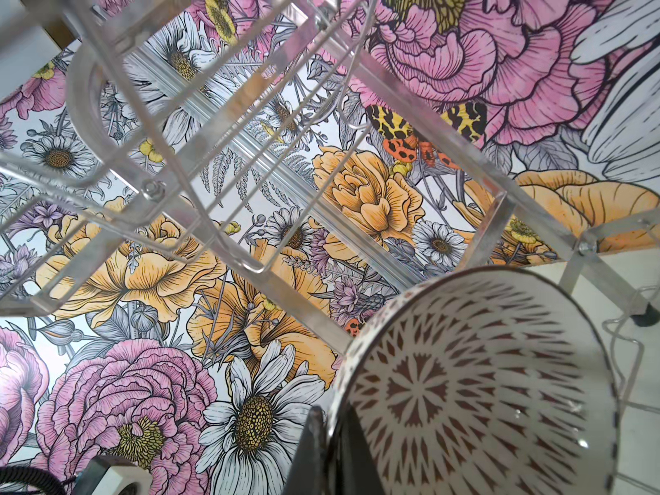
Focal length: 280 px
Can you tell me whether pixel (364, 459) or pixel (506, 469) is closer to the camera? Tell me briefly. Pixel (364, 459) is in front.
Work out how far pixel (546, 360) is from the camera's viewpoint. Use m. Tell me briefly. Estimated at 0.123 m.
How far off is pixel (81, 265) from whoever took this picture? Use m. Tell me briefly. Somewhere near 0.134 m.
